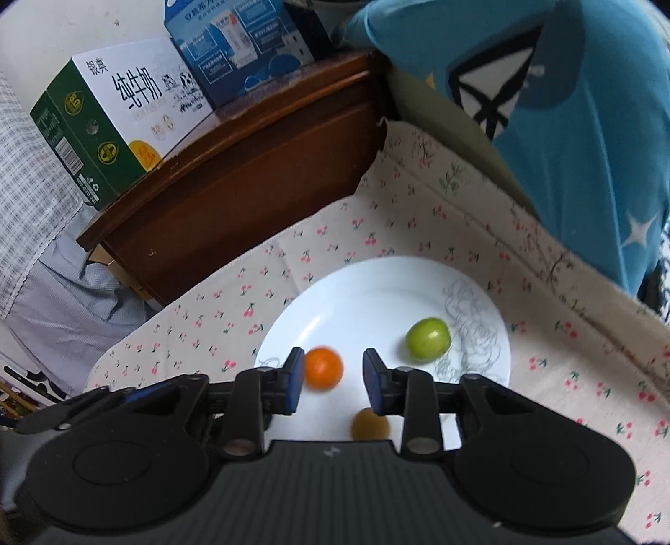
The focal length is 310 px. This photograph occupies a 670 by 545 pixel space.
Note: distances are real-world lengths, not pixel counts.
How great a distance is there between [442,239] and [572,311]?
0.146m

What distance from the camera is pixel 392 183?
0.341 metres

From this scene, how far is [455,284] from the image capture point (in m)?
0.239

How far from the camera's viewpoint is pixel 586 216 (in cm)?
11.6

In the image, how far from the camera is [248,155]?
350 millimetres

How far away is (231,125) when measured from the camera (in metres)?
0.309

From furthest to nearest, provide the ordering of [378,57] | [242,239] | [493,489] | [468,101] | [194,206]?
[242,239], [194,206], [378,57], [468,101], [493,489]

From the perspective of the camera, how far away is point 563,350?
0.169 meters

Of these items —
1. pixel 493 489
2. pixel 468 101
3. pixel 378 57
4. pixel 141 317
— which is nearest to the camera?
pixel 493 489

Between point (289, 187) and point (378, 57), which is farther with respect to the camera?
point (289, 187)

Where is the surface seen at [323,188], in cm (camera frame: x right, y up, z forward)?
(-1.0, 12.4, 40.0)

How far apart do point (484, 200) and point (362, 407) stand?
0.180 metres

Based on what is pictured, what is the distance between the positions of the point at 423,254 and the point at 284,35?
16.85 inches

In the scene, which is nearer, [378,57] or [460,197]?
[460,197]

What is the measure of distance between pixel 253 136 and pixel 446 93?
0.230 meters

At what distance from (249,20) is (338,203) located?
0.375 metres

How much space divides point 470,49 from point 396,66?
15.7 cm

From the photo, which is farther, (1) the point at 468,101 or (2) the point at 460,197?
(2) the point at 460,197

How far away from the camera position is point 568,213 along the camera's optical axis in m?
0.128

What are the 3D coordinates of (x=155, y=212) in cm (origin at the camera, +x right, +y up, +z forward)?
(-24.1, 9.5, 37.2)

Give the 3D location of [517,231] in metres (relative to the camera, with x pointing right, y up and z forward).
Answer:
(0.129, 0.035, 0.186)

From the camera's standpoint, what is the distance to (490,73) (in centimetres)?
13.2

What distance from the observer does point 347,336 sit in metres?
0.261
